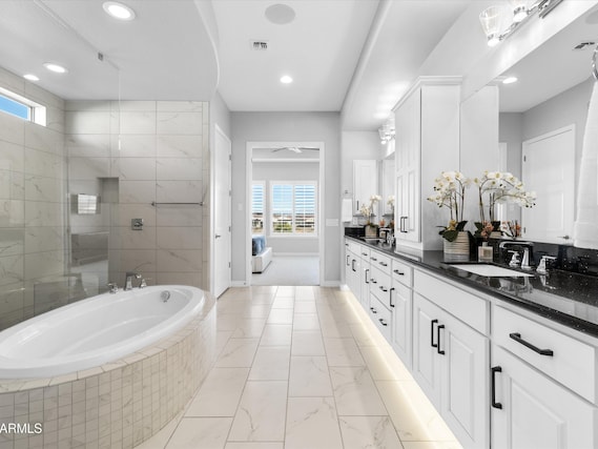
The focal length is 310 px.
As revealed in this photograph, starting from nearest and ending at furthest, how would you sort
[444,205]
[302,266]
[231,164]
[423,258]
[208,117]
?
[423,258] → [444,205] → [208,117] → [231,164] → [302,266]

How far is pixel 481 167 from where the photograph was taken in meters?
2.25

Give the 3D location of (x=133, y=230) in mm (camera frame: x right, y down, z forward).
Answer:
(-1994, 76, 3793)

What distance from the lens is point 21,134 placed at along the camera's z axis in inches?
84.0

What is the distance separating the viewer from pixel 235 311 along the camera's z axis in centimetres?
364

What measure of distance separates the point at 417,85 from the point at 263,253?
4.70 m

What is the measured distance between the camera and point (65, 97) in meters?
2.56

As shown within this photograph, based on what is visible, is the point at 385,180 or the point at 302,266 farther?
the point at 302,266

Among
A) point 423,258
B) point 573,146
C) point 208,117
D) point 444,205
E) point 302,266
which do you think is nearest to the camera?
point 573,146

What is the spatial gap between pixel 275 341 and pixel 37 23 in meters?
2.90

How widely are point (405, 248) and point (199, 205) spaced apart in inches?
96.8

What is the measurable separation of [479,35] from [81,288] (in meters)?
3.61

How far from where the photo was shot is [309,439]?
156cm

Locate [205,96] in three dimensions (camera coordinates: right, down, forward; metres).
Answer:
(-1.06, -1.46, 3.56)

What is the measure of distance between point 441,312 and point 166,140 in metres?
3.55

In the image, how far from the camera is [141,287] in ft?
9.11

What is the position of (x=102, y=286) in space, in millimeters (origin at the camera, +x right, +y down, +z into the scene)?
(-1811, 571, 2897)

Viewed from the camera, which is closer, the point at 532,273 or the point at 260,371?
the point at 532,273

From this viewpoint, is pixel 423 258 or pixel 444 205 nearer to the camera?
pixel 423 258

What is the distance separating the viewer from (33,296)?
2200mm

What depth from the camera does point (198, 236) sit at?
3839mm

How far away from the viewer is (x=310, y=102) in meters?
4.58

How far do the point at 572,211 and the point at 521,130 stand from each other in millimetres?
569
